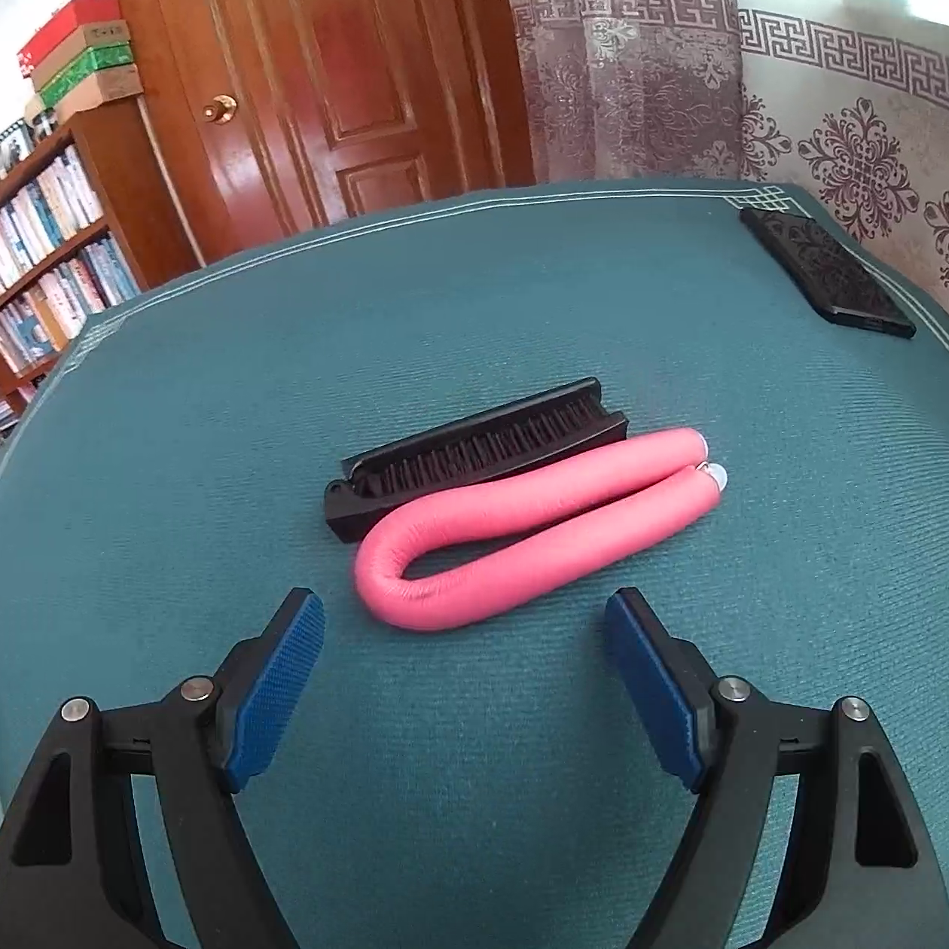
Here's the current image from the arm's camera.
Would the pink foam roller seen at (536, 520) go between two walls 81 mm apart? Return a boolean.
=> True
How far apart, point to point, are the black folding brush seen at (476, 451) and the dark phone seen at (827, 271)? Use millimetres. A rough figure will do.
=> 258
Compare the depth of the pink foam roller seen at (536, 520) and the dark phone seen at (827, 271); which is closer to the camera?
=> pink foam roller
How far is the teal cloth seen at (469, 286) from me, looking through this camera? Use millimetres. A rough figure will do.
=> 243
